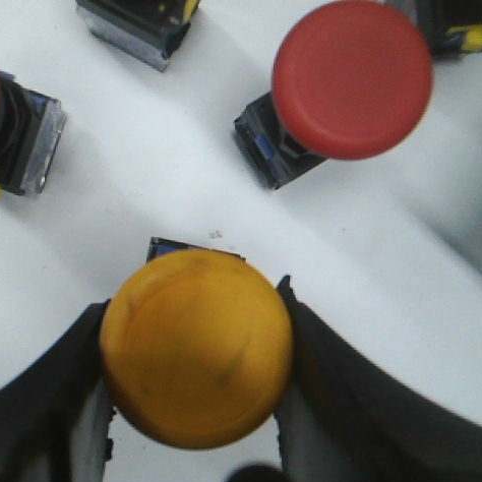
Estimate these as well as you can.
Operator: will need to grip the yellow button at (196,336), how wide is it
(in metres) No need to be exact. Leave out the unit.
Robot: 0.04
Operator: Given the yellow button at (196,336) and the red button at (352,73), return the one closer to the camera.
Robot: yellow button
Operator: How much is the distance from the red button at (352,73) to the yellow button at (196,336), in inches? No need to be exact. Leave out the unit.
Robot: 3
